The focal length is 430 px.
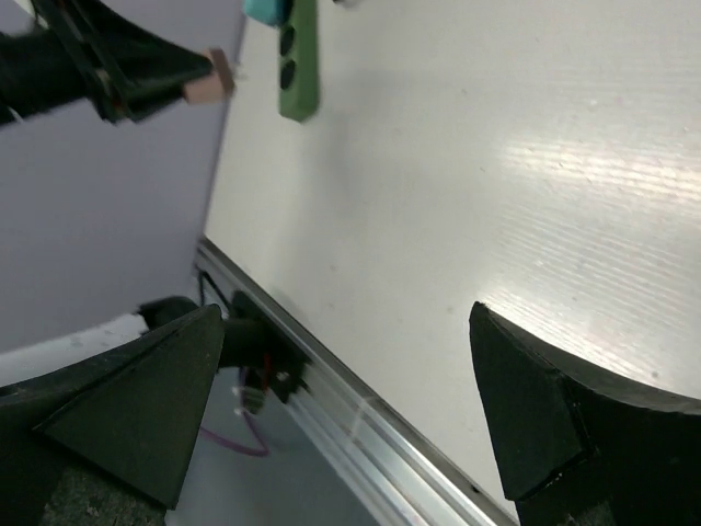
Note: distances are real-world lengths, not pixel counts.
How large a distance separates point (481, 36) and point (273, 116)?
34.1 cm

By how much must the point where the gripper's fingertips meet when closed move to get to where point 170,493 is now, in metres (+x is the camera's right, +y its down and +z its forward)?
(-0.043, 0.041, -0.040)

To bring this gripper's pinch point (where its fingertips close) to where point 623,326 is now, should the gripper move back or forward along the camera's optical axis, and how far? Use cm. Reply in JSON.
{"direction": "forward", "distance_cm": 10.1}

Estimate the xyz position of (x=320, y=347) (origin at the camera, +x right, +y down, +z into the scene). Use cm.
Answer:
(-4.4, 9.8, 48.5)

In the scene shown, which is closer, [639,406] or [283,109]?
[639,406]

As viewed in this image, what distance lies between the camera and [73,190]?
0.639 meters

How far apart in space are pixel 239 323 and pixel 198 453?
0.337 meters

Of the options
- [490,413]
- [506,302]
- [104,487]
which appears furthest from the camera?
[506,302]

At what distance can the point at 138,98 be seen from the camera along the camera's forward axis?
36.3 cm

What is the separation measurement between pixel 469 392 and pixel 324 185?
278mm

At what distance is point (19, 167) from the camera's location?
590 mm

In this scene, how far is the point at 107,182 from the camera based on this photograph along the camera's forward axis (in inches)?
26.11

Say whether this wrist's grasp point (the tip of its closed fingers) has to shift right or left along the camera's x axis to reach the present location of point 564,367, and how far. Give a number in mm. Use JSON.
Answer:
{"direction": "right", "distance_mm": 47}

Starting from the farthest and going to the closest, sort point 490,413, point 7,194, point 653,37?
point 7,194 > point 653,37 > point 490,413

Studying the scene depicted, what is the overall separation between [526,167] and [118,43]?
1.094ft

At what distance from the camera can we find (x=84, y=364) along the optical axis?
9.3 centimetres

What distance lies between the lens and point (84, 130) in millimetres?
622

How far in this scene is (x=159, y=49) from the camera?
1.176 ft

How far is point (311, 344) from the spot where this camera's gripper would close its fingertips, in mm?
360

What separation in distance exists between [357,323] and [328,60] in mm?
309

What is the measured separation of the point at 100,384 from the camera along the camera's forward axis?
8.1 centimetres

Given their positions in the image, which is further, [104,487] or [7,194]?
[7,194]

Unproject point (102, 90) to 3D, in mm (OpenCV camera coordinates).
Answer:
(-198, -131, 328)

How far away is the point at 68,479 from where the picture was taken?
2.86 inches

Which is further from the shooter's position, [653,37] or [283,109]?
[283,109]

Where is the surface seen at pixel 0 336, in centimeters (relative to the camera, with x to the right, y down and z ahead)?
(-54.2, 11.5, 64.4)

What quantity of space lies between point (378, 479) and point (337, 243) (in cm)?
23.6
